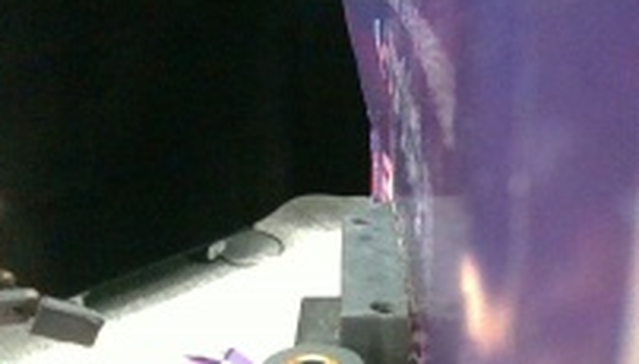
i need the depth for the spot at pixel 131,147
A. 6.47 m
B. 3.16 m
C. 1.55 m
C
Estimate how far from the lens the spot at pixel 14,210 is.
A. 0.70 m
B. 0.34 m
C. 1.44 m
C
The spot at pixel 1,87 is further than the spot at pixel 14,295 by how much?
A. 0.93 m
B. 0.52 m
A
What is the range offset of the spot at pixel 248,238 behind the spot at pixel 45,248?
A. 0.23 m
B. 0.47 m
B
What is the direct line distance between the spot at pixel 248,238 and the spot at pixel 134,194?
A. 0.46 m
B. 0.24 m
A
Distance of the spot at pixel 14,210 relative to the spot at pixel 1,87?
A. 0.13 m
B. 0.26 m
B
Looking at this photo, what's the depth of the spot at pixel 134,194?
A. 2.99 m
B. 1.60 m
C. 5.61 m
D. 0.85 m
B
